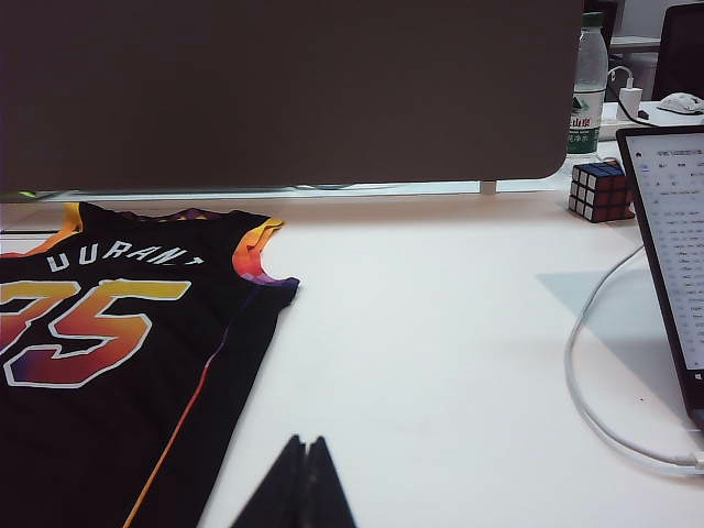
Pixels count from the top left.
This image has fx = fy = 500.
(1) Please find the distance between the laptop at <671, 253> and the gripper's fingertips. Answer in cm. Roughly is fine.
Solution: around 33 centimeters
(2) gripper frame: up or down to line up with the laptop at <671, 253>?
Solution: down
